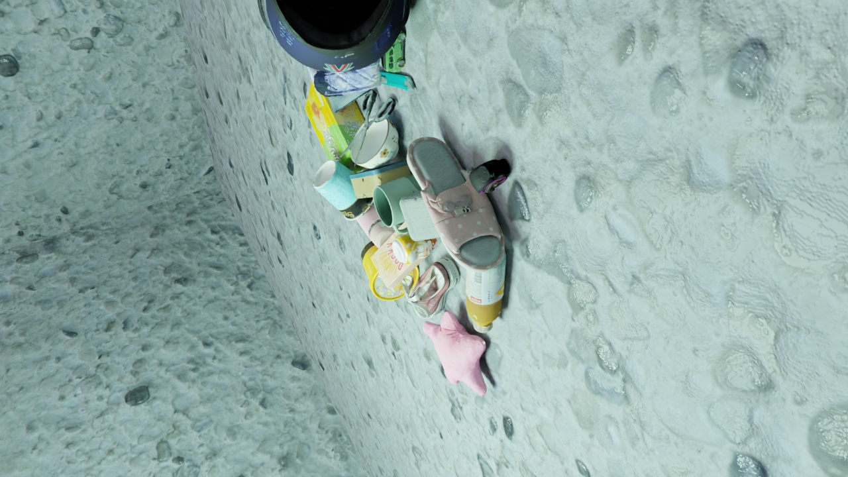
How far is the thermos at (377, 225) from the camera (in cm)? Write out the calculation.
Edge pixels: (364, 212), (386, 241)
Physical size across the view: about 8.7 cm
Size in the image = sqrt((386 - 364)^2 + (241 - 212)^2) = 36 px
Focal length: about 610 px
Distance from the camera = focal length * physical size / size in the image = 610 * 8.7 / 36 = 147.4 cm
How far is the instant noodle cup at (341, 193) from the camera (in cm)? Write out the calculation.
Edge pixels: (320, 167), (364, 212)
Physical size across the view: about 14.7 cm
Size in the image = sqrt((364 - 320)^2 + (212 - 167)^2) = 63 px
Distance from the camera = focal length * physical size / size in the image = 610 * 14.7 / 63 = 142.3 cm
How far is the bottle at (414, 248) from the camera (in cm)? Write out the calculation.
Edge pixels: (391, 244), (435, 244)
Physical size across the view: about 8.8 cm
Size in the image = 435 - 391 = 44 px
Distance from the camera = focal length * physical size / size in the image = 610 * 8.8 / 44 = 122.0 cm
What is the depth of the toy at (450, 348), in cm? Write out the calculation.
Edge pixels: (443, 313), (483, 396)
Physical size across the view: about 19.3 cm
Size in the image = sqrt((483 - 443)^2 + (396 - 313)^2) = 92 px
Distance from the camera = focal length * physical size / size in the image = 610 * 19.3 / 92 = 128.0 cm
